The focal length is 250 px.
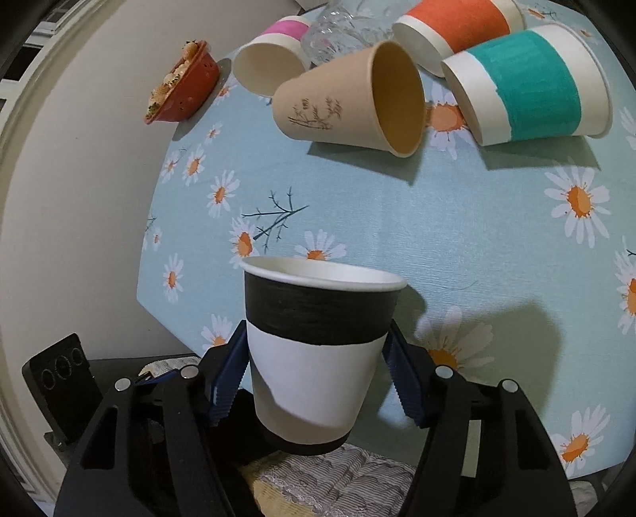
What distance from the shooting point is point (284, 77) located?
177 millimetres

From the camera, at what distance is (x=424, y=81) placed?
0.132m

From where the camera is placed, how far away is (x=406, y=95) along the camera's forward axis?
0.119 meters

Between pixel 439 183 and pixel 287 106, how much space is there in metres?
0.106

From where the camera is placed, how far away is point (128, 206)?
0.532m

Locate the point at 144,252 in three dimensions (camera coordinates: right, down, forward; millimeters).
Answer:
(-309, -22, 364)

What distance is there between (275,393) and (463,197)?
0.455ft

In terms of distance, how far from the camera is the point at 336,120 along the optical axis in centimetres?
11.3

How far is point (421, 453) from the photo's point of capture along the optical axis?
0.107m

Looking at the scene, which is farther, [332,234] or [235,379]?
[332,234]

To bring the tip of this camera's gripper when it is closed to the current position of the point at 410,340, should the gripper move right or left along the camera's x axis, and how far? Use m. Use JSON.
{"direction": "right", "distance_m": 0.053}

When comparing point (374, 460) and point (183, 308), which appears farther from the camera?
point (374, 460)

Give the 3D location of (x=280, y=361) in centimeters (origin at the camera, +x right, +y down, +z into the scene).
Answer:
(-1.3, 3.6, 8.4)

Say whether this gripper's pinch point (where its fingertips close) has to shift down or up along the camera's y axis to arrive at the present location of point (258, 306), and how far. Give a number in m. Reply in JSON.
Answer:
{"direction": "up", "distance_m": 0.021}

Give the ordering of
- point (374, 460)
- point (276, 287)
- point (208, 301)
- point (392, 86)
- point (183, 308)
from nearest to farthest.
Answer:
1. point (276, 287)
2. point (392, 86)
3. point (208, 301)
4. point (183, 308)
5. point (374, 460)

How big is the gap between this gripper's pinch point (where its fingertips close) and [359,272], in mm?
41

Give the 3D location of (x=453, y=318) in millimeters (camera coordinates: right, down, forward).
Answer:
(75, 29, 115)

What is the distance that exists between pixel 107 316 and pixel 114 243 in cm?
20.9

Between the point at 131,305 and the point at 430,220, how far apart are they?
768 mm

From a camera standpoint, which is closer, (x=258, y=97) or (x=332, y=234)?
(x=332, y=234)

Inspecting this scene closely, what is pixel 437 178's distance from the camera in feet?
0.417

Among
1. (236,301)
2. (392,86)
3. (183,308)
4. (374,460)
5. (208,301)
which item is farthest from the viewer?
(374,460)

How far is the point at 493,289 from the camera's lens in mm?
104

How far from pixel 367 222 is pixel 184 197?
26.4 cm

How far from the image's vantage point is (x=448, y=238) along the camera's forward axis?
121 mm

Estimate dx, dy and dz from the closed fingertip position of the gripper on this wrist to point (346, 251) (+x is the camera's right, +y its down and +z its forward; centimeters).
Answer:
(1.9, -4.5, 2.5)

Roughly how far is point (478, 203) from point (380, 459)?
0.465 metres
